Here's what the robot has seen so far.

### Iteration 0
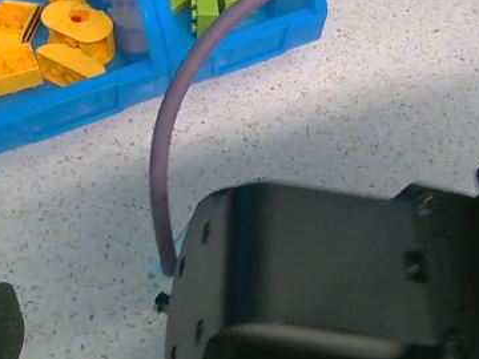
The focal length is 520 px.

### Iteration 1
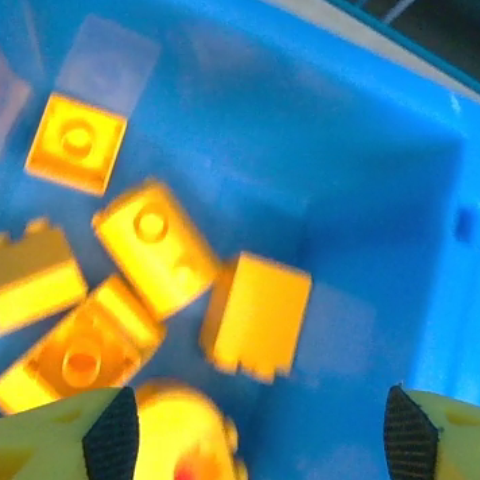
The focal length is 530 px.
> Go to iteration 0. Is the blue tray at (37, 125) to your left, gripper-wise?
yes
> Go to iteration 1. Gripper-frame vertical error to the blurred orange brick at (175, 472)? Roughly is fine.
down by 4 in
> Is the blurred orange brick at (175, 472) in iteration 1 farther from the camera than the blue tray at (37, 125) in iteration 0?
no
